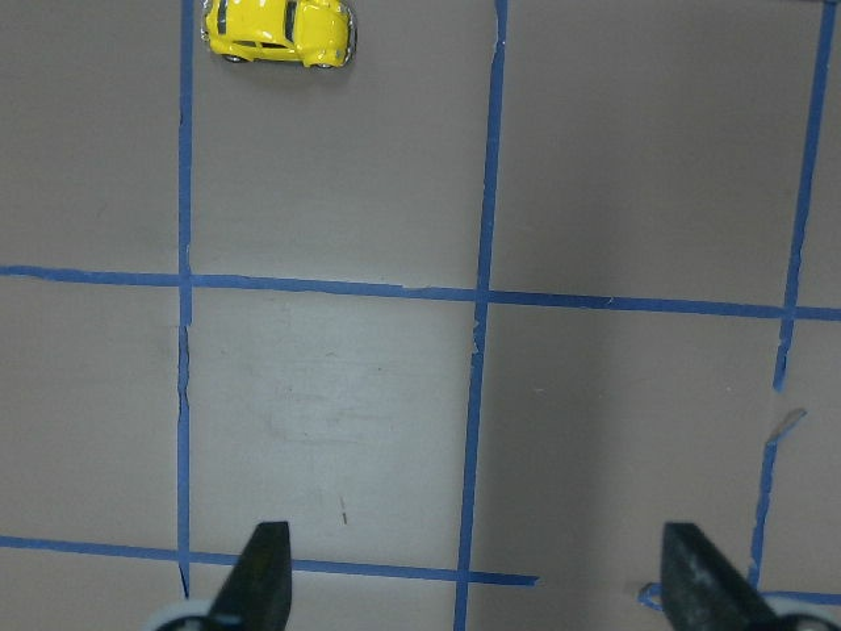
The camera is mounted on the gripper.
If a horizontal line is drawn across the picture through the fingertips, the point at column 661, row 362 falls above it.
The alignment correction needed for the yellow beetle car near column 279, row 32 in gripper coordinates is 11.9 cm left and 22.9 cm up.
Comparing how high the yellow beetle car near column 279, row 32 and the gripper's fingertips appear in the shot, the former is higher.
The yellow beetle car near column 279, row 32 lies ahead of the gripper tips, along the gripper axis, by 30.3 cm.
